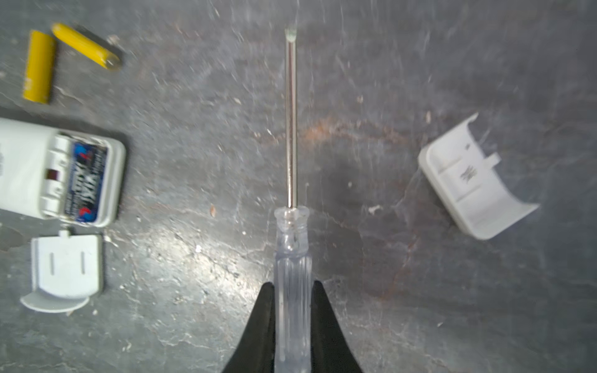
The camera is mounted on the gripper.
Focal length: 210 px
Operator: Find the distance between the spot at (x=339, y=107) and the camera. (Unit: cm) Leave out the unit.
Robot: 12.9
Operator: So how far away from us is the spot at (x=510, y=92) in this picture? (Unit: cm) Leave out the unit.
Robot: 12.1
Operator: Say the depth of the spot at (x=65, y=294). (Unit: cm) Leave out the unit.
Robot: 14.1
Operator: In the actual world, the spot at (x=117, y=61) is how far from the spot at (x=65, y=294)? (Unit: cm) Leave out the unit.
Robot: 15.2
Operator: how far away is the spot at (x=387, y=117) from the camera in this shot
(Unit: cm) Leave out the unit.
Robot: 12.6
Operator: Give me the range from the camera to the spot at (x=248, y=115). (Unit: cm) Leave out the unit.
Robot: 13.4
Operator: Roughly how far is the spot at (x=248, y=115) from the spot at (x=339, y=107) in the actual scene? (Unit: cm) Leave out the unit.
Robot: 5.7
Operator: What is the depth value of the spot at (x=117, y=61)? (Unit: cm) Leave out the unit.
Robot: 13.9
